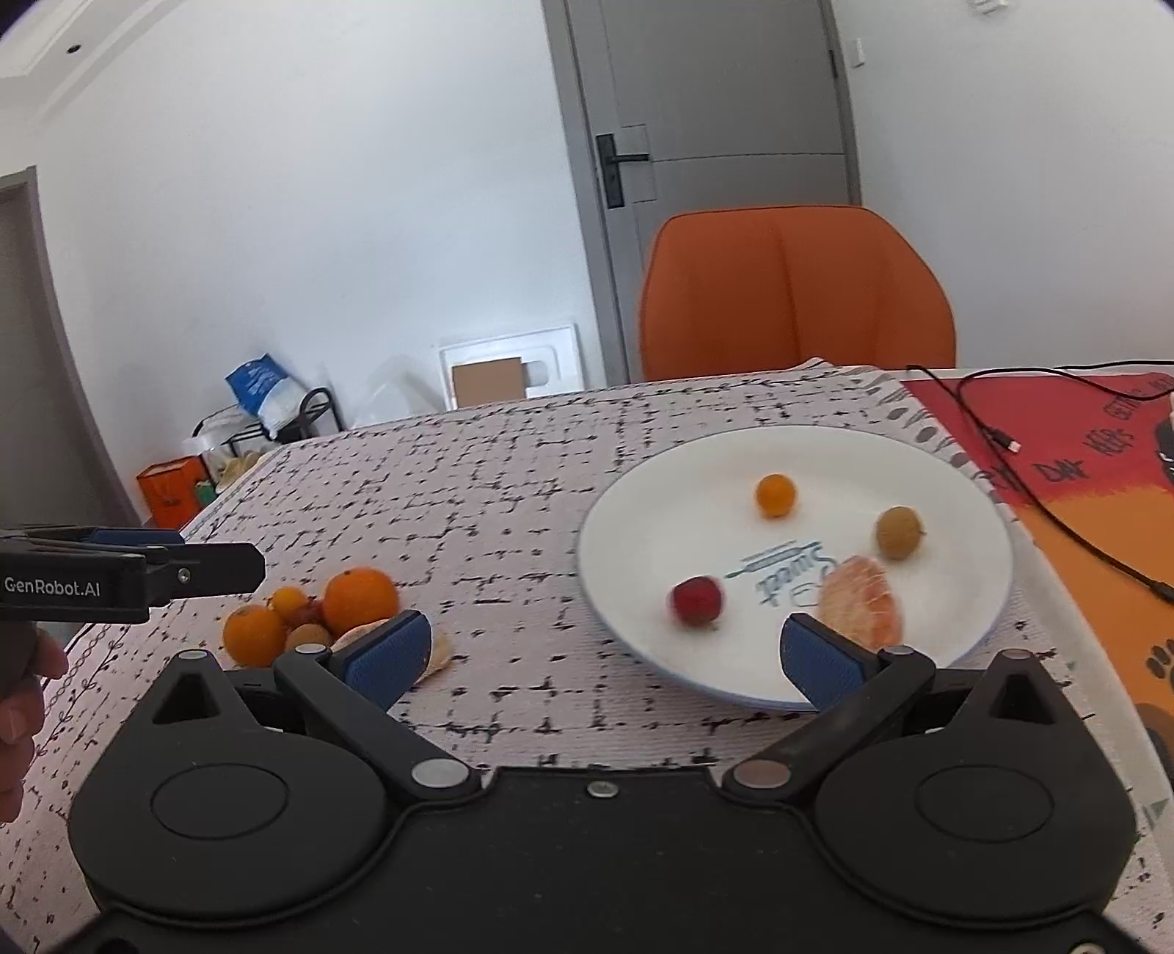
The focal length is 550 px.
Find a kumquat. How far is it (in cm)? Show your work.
Pixel: (776, 494)
Endpoints: (770, 474), (781, 518)
Size in the image = sqrt((781 - 770)**2 + (518 - 474)**2) = 45 px
True size ~ 2.5 cm
Distance = focal length * true size / size in the image = 550 * 2.5 / 45 = 30.6 cm
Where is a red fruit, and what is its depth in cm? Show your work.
Pixel: (695, 600)
Endpoints: (673, 611), (723, 594)
Size in the image = sqrt((723 - 673)**2 + (611 - 594)**2) = 53 px
True size ~ 2.4 cm
Distance = focal length * true size / size in the image = 550 * 2.4 / 53 = 24.9 cm
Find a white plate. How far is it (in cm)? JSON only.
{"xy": [632, 514], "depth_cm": 28.7}
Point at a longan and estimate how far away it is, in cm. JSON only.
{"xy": [897, 531], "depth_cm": 23.9}
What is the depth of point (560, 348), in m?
1.722
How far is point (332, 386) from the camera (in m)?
1.845
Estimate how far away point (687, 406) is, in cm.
46.6
